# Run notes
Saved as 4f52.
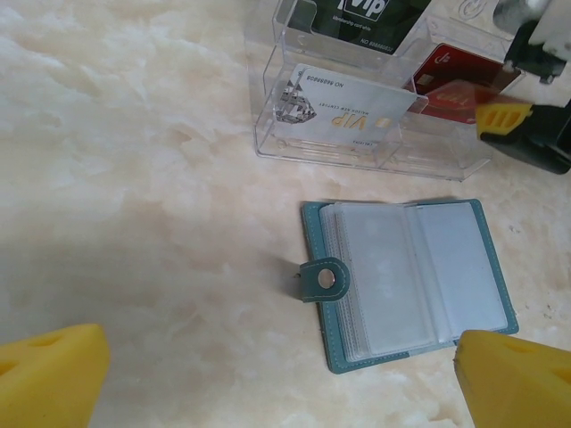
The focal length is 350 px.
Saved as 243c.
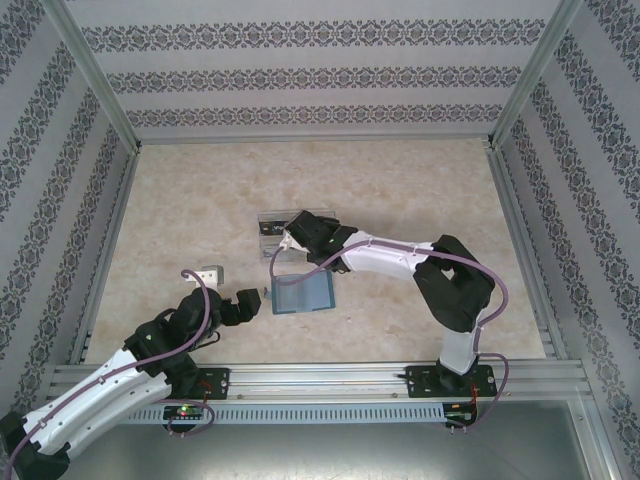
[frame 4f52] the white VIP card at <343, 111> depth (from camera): 222 mm.
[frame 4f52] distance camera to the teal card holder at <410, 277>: 231 mm.
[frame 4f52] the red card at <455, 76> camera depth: 249 mm.
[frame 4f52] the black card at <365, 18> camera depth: 218 mm.
